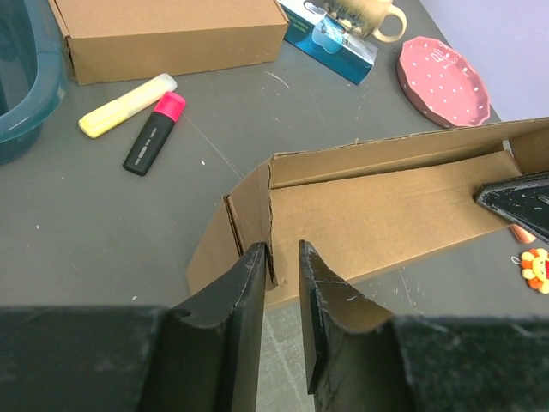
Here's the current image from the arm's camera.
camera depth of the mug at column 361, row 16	20 inches
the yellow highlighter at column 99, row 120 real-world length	5 inches
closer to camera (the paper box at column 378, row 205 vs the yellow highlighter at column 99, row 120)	the paper box
